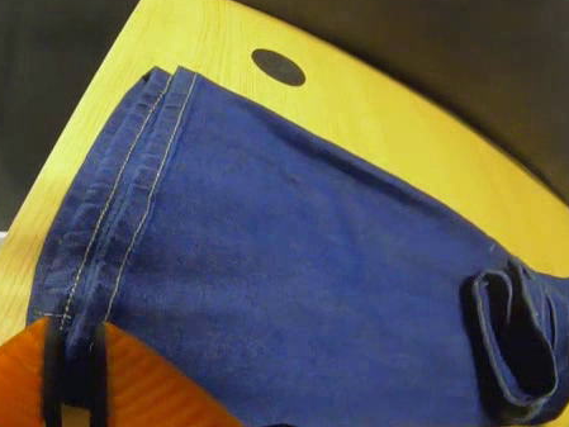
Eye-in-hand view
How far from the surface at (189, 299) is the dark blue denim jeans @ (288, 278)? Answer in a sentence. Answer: The vector from the dark blue denim jeans @ (288, 278) to the surface at (189, 299) has a length of 5.9 cm.
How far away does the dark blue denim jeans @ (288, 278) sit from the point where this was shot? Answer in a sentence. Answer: From where the picture was taken, the dark blue denim jeans @ (288, 278) is about 21.0 cm away.
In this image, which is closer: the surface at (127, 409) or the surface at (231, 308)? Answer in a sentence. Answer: Checking the surface at (127, 409) against the surface at (231, 308), the one with less depth is the surface at (127, 409).
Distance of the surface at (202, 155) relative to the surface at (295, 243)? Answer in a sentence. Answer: In the real scene, the surface at (295, 243) and the surface at (202, 155) are separated by 7.6 cm, point to point.
